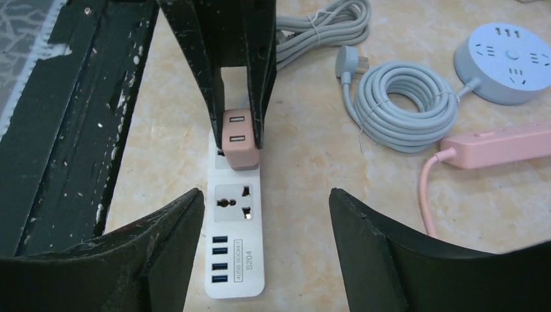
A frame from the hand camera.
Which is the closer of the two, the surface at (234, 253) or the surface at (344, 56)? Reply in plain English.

The closer one is the surface at (234, 253).

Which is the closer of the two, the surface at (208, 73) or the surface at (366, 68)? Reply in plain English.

The closer one is the surface at (208, 73).

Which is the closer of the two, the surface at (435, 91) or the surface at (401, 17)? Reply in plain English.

The closer one is the surface at (435, 91).

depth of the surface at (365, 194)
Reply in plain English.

29.2 centimeters from the camera.

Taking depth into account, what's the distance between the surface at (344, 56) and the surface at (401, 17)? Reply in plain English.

Roughly 14.5 centimeters in a straight line.

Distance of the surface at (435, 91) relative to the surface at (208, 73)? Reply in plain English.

They're about 24.1 centimeters apart.

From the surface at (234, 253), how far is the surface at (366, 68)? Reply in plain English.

I'd say 26.1 centimeters.

